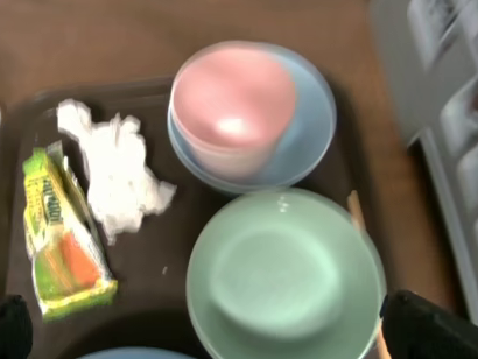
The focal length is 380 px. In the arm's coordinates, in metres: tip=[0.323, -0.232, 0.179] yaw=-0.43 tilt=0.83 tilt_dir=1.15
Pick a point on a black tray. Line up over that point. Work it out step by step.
Black tray: pixel (146, 318)
Going straight down, the gripper lands at: (205, 323)
Gap right in the image ~ -0.043 m
Gap up in the image ~ 0.003 m
Image right, in the arm's axes = (cos(yaw), sin(yaw)) = (cos(-0.43), sin(-0.43)) = (0.909, -0.417)
Image up, in the arm's axes = (-sin(yaw), cos(yaw)) = (0.417, 0.909)
Move = gap right * image right + gap up * image up = -0.043 * (0.909, -0.417) + 0.003 * (0.417, 0.909) = (-0.038, 0.021) m
New position = tip + move = (0.323, -0.232) + (-0.038, 0.021) = (0.285, -0.211) m
Length of the move = sqrt((-0.038)**2 + 0.021**2) = 0.043 m
Already lined up (within 0.02 m)? 0.043 >= 0.02, so no
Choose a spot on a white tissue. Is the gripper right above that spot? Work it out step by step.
White tissue: pixel (127, 196)
Going straight down, the gripper lands at: (205, 323)
Gap right in the image ~ -0.060 m
Gap up in the image ~ 0.090 m
Image right, in the arm's axes = (cos(yaw), sin(yaw)) = (cos(-0.43), sin(-0.43)) = (0.909, -0.417)
Image up, in the arm's axes = (-sin(yaw), cos(yaw)) = (0.417, 0.909)
Move = gap right * image right + gap up * image up = -0.060 * (0.909, -0.417) + 0.090 * (0.417, 0.909) = (-0.017, 0.107) m
New position = tip + move = (0.323, -0.232) + (-0.017, 0.107) = (0.306, -0.125) m
Length of the move = sqrt((-0.017)**2 + 0.107**2) = 0.108 m
Lined up (within 0.02 m)? 0.108 >= 0.02, so no
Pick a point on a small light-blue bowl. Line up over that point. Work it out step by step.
Small light-blue bowl: pixel (309, 134)
Going straight down, the gripper lands at: (205, 323)
Gap right in the image ~ 0.075 m
Gap up in the image ~ 0.129 m
Image right, in the arm's axes = (cos(yaw), sin(yaw)) = (cos(-0.43), sin(-0.43)) = (0.909, -0.417)
Image up, in the arm's axes = (-sin(yaw), cos(yaw)) = (0.417, 0.909)
Move = gap right * image right + gap up * image up = 0.075 * (0.909, -0.417) + 0.129 * (0.417, 0.909) = (0.122, 0.086) m
New position = tip + move = (0.323, -0.232) + (0.122, 0.086) = (0.445, -0.146) m
Length of the move = sqrt(0.122**2 + 0.086**2) = 0.149 m
Already lined up (within 0.02 m)? 0.149 >= 0.02, so no
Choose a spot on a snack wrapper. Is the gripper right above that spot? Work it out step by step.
Snack wrapper: pixel (76, 284)
Going straight down, the gripper lands at: (205, 323)
Gap right in the image ~ -0.094 m
Gap up in the image ~ 0.026 m
Image right, in the arm's axes = (cos(yaw), sin(yaw)) = (cos(-0.43), sin(-0.43)) = (0.909, -0.417)
Image up, in the arm's axes = (-sin(yaw), cos(yaw)) = (0.417, 0.909)
Move = gap right * image right + gap up * image up = -0.094 * (0.909, -0.417) + 0.026 * (0.417, 0.909) = (-0.075, 0.063) m
New position = tip + move = (0.323, -0.232) + (-0.075, 0.063) = (0.248, -0.169) m
Length of the move = sqrt((-0.075)**2 + 0.063**2) = 0.098 m
Lined up (within 0.02 m)? 0.098 >= 0.02, so no
